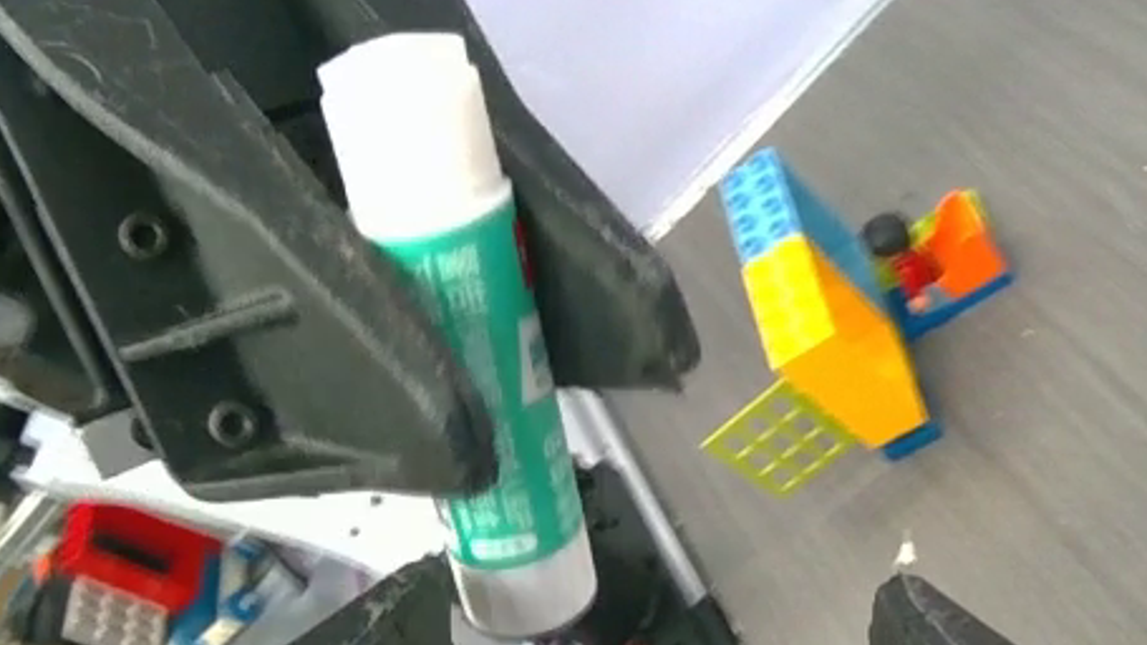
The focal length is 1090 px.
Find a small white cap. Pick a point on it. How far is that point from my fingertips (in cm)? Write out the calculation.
Where the fingertips would meet: pixel (658, 594), depth ≈ 14.9 cm
Small white cap: pixel (407, 119), depth ≈ 11.8 cm
Ahead = object depth - fingertip depth = 11.8 - 14.9 = -3.1 cm
Right of the fingertips ≈ -2.7 cm
Down from the fingertips ≈ -5.5 cm
Distance = √(ahead² + right² + down²) = √((-3.1)² + (-2.7)² + (-5.5)²) = 6.9 cm
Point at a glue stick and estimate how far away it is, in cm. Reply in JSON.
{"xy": [429, 190], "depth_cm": 12.1}
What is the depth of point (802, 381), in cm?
49.7
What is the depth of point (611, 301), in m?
0.125
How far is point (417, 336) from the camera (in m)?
0.112
